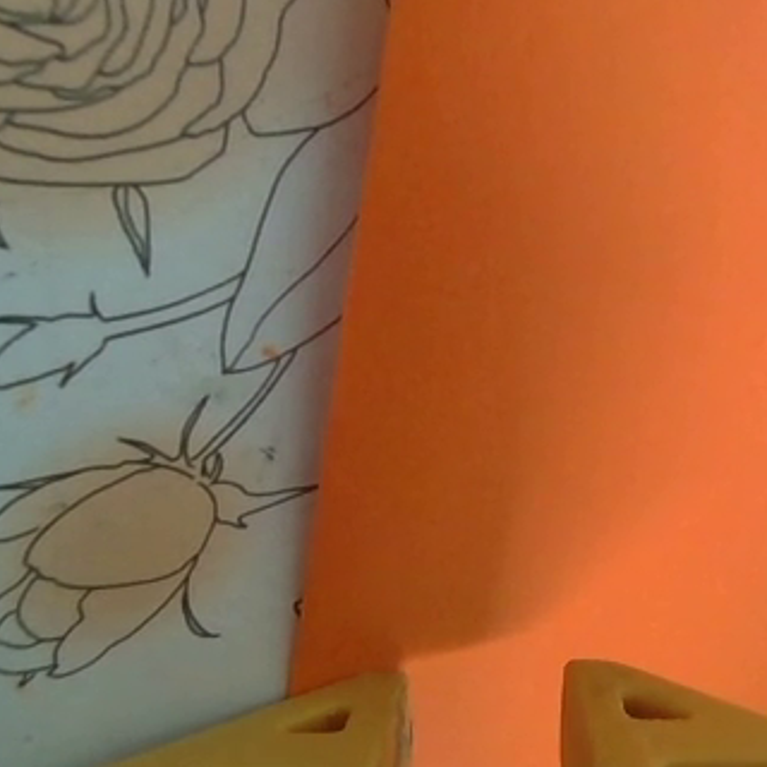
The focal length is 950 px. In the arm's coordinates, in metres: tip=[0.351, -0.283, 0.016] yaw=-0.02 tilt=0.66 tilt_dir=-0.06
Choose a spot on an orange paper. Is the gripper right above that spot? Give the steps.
Orange paper: at (698, 137)
Spot straight below the gripper: (461, 687)
Gap right in the picture ≈ 0.028 m
Gap up in the picture ≈ 0.053 m
Picture right, in the arm's axes = (cos(yaw), sin(yaw)) = (cos(-0.02), sin(-0.02)) = (1.000, -0.020)
Picture up, in the arm's axes = (-sin(yaw), cos(yaw)) = (0.020, 1.000)
Move = gap right × picture right + gap up × picture up = 0.028 × (1.000, -0.020) + 0.053 × (0.020, 1.000) = (0.029, 0.052) m
New position = tip + move = (0.351, -0.283) + (0.029, 0.052) = (0.380, -0.231) m
Distance to move = √(0.029² + 0.052²) = 0.060 m
Lined up (within 0.02 m)? 0.060 ≥ 0.02, so no
